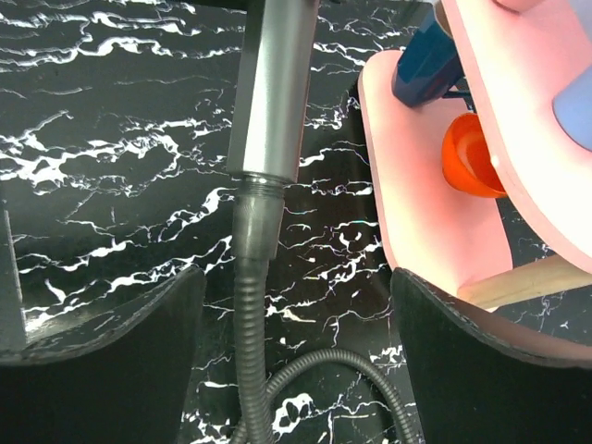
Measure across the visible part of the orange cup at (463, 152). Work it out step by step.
True size ~ 9.3 cm
Endpoints: (452, 122), (479, 196)
Apparent size = sqrt((479 - 452)**2 + (196 - 122)**2) = 79 px
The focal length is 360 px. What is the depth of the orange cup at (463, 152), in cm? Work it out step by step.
Depth = focal length * true size / apparent size = 360 * 9.3 / 79 = 42.4 cm
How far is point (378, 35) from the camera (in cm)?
59.1
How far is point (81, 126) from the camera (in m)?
0.363
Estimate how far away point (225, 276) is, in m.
0.353
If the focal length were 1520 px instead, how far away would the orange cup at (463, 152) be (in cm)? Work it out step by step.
Depth = focal length * true size / apparent size = 1520 * 9.3 / 79 = 178.9 cm
